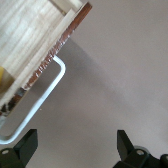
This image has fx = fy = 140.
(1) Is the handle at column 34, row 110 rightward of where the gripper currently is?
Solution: no
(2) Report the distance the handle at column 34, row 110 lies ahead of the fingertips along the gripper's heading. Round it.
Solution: 6 centimeters or so.
